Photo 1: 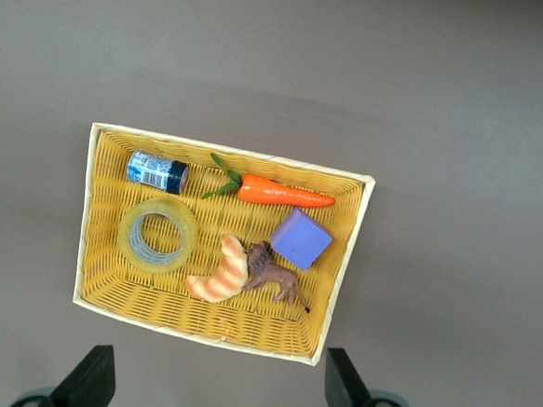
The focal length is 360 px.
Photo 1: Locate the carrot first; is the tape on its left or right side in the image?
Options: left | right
left
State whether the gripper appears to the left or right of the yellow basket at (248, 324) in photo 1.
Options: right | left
left
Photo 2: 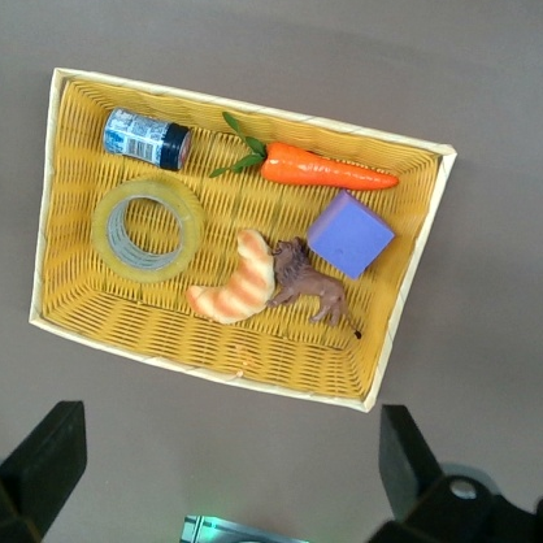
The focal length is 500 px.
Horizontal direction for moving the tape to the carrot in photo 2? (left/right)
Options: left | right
right
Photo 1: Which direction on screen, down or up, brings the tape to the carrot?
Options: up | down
up
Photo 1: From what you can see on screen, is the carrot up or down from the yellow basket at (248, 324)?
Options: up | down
up
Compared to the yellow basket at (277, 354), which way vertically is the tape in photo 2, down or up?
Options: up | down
up
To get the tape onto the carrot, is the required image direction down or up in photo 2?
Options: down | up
up
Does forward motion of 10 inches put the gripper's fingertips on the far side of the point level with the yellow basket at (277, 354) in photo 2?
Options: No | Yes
No
